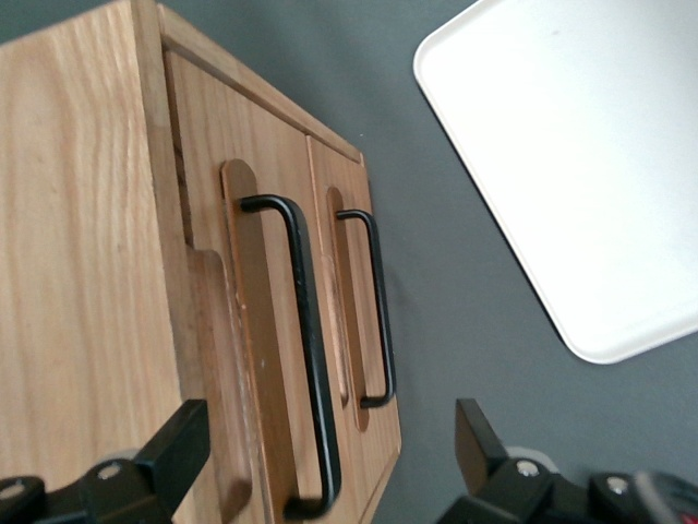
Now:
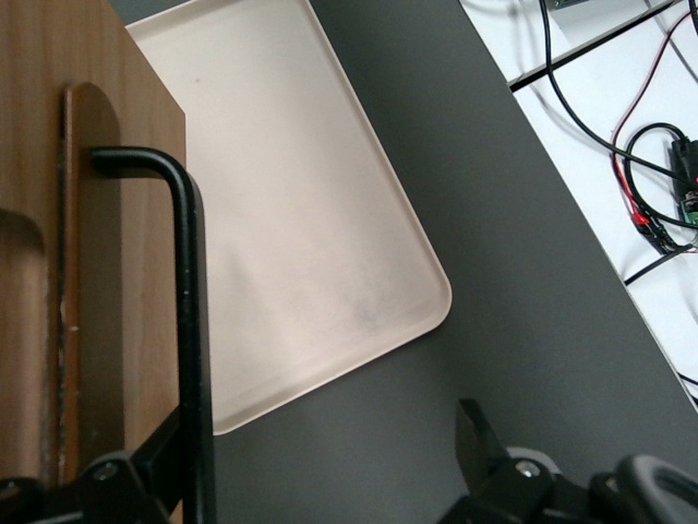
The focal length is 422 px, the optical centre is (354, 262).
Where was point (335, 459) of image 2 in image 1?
out of view
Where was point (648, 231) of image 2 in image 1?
out of view
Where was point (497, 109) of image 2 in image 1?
out of view
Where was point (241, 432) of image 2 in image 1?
[636, 359]
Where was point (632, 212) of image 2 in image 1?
out of view
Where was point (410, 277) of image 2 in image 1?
out of view
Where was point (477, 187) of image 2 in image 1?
out of view
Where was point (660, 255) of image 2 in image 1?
out of view
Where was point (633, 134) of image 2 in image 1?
out of view
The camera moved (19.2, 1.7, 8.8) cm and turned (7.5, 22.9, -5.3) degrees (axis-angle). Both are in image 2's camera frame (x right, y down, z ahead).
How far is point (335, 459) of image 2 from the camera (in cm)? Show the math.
In image 1: out of view, so can't triangulate
Depth ≈ 38.8 cm
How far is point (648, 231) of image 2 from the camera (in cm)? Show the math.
In image 1: out of view, so can't triangulate
Depth ≈ 43.6 cm
